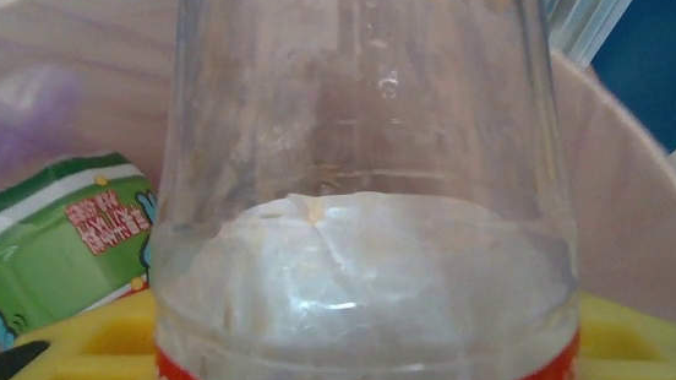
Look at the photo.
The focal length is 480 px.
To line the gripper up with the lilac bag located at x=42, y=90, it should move twelve centimetres to the left and zero centimetres up.
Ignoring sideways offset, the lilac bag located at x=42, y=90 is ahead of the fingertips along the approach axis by nine centimetres.
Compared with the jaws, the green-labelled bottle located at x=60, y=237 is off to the left.
